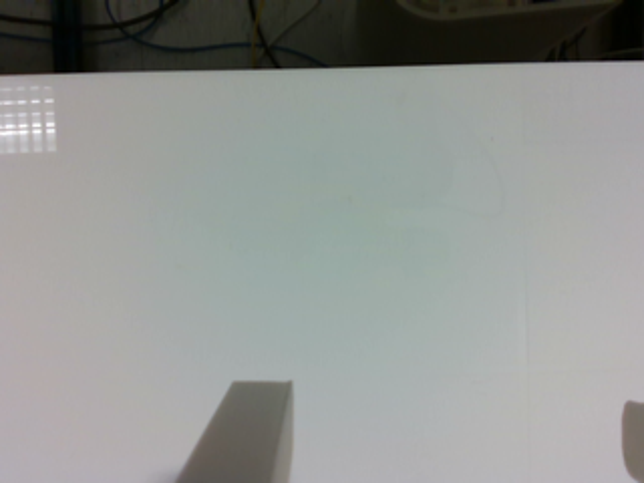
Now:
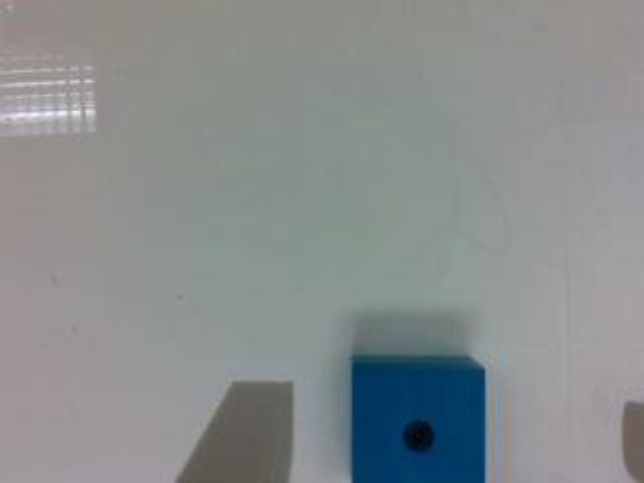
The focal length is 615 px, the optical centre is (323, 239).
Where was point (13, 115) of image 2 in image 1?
out of view
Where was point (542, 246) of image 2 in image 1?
[348, 412]
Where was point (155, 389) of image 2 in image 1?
out of view
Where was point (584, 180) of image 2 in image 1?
[389, 347]
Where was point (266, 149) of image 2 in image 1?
[74, 316]
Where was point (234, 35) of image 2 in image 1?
[40, 204]
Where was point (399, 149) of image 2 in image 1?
[207, 316]
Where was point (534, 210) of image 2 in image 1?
[340, 376]
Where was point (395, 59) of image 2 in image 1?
[202, 228]
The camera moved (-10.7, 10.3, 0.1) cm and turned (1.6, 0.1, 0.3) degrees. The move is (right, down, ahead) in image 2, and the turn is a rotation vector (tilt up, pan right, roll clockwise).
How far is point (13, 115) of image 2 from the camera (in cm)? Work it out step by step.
In image 1: out of view, so can't triangulate
Estimated depth ≈ 34.3 cm
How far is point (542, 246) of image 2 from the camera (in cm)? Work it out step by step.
In image 1: (348, 412)
Lens distortion: small
Without the rotation = (348, 412) rotated by (-1.6, -0.1, -0.3) degrees = (348, 431)
Disparity in x = 348 - 542 = -194 px
Pixels from centre = 348 - 323 = 25 px
Depth = (focal length · move right - pixels from centre · move ahead) / disparity = (615 · (-10.7) - 25 · 0.1) / (-194) = (-6580.5 - 2.5) / (-194) = -6583 / (-194) = 33.9 cm
